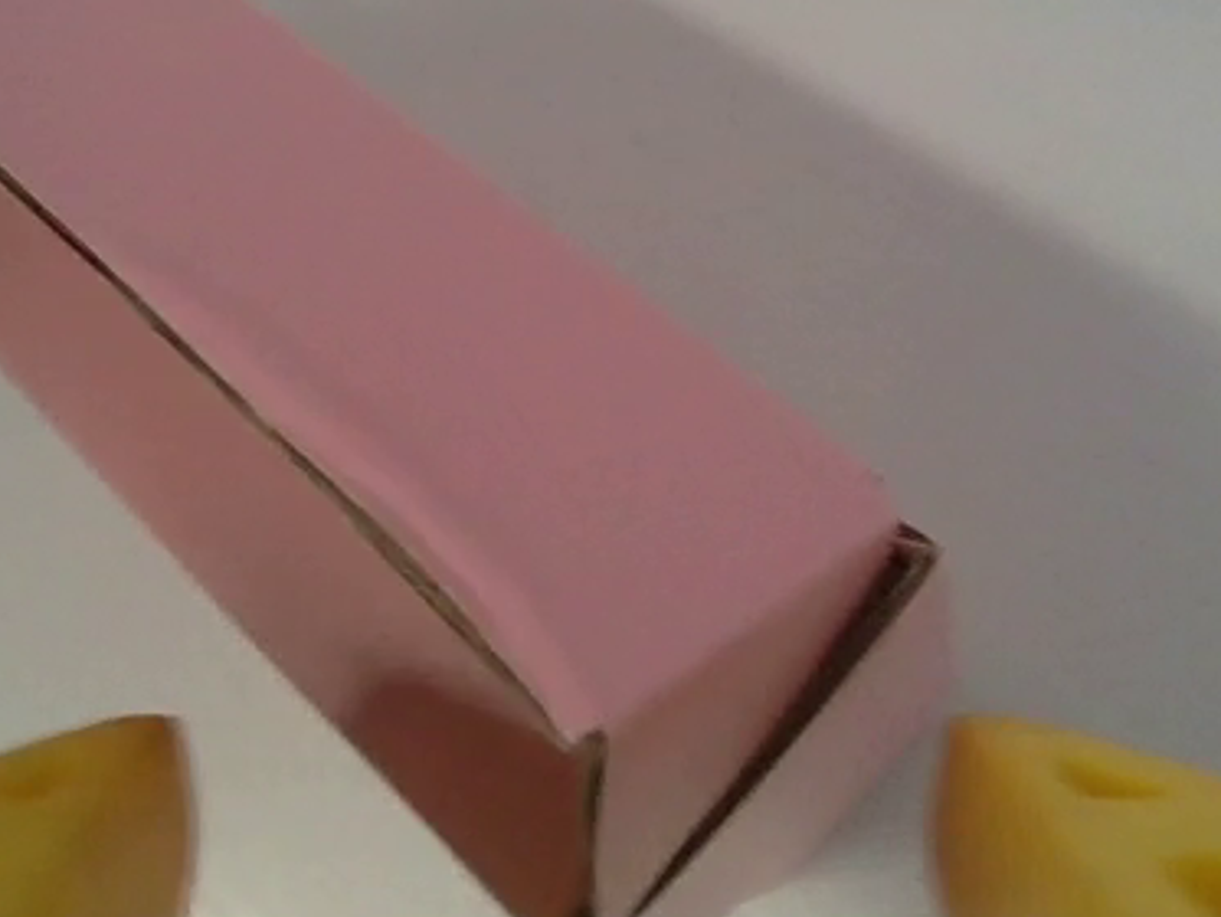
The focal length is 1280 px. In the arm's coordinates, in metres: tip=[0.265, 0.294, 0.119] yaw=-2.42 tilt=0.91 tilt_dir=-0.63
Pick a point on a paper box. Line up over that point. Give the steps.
Paper box: pixel (14, 37)
Spot straight below the gripper: (768, 813)
Error right in the image ≈ -0.046 m
Error up in the image ≈ 0.060 m
Image right, in the arm's axes = (cos(yaw), sin(yaw)) = (cos(-2.42), sin(-2.42)) = (-0.751, -0.661)
Image up, in the arm's axes = (-sin(yaw), cos(yaw)) = (0.661, -0.751)
Move = error right × image right + error up × image up = -0.046 × (-0.751, -0.661) + 0.060 × (0.661, -0.751) = (0.074, -0.015) m
New position = tip + move = (0.265, 0.294) + (0.074, -0.015) = (0.339, 0.279) m
Distance to move = √(0.074² + (-0.015)²) = 0.076 m
Already lined up (within 0.02 m)? 0.076 ≥ 0.02, so no
